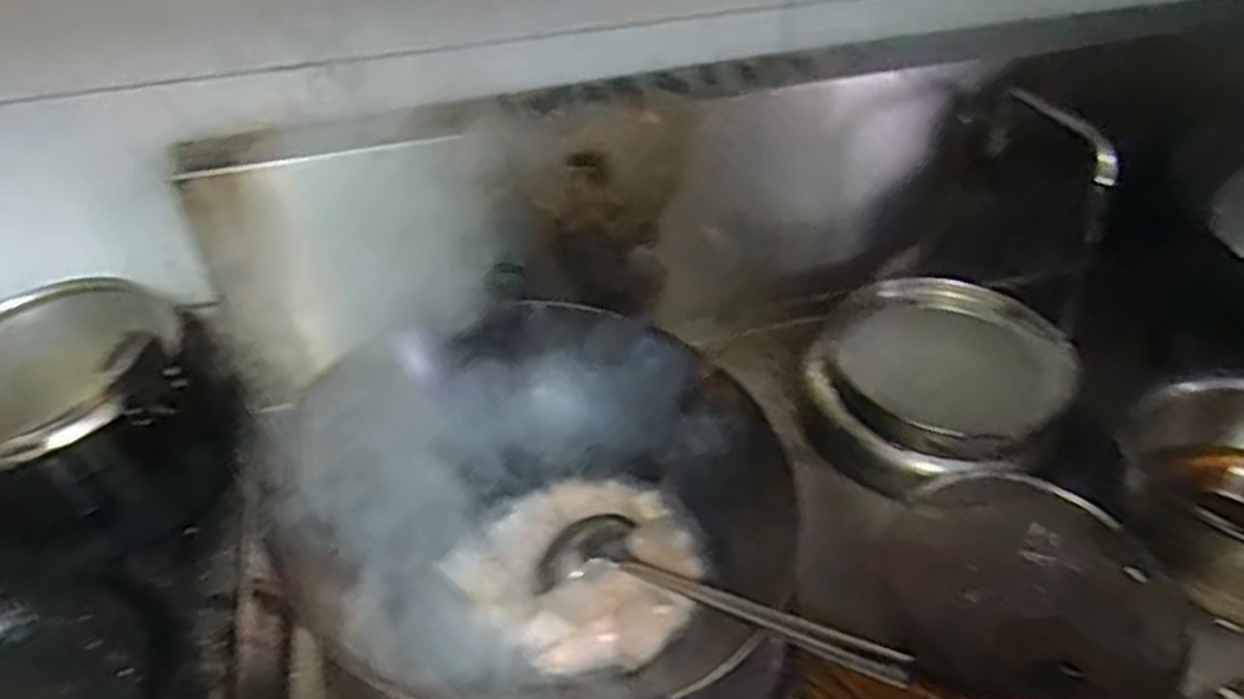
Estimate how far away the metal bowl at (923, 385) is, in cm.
116.4
